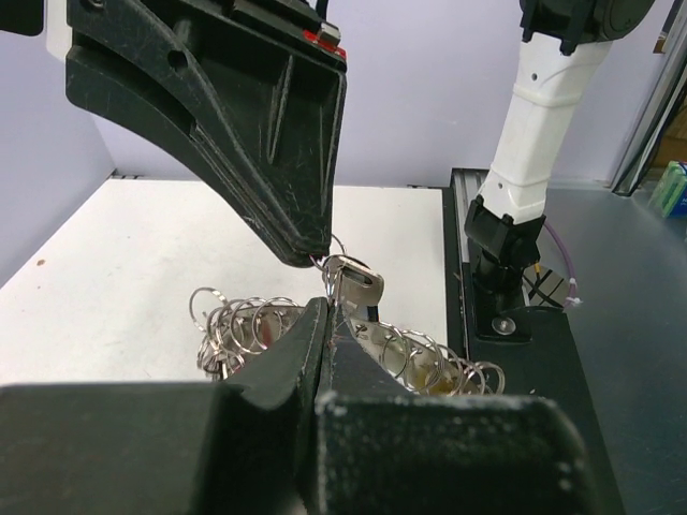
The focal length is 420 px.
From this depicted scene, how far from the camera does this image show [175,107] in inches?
6.38

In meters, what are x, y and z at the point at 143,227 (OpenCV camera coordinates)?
(-0.359, -0.062, 0.761)

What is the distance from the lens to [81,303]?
0.636 metres

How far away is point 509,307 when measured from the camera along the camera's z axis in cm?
57.0

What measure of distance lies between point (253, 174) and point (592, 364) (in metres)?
0.521

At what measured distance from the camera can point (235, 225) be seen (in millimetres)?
751

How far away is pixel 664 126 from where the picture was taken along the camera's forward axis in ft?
2.209

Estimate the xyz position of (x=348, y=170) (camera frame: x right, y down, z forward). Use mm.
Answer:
(14, -187, 855)

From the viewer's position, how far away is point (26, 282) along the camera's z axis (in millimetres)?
674

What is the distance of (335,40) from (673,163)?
0.753m

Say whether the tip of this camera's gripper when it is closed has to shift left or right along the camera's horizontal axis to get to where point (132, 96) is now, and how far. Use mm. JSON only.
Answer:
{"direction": "left", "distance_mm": 75}

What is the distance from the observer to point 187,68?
14.4 cm

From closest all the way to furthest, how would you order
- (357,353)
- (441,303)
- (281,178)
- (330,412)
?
(330,412) → (357,353) → (281,178) → (441,303)

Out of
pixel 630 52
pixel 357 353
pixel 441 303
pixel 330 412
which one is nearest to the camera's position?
pixel 330 412

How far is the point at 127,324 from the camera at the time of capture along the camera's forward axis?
599mm

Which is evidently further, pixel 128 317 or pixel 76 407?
pixel 128 317

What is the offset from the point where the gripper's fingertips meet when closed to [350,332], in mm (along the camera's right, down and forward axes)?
(7, 1, -38)

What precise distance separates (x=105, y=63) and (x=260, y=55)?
0.058 metres

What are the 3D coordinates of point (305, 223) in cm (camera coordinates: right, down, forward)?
(-1.3, -1.4, 14.8)

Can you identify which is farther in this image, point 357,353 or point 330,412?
point 357,353

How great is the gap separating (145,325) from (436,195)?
53.6cm

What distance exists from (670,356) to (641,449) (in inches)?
5.59

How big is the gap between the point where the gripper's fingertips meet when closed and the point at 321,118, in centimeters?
7.9

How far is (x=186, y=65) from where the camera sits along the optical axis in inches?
5.68

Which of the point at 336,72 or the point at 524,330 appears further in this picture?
the point at 524,330

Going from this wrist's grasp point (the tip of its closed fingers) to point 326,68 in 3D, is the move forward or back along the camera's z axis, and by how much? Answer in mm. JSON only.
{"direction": "forward", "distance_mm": 21}

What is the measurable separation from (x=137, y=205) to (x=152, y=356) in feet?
1.238
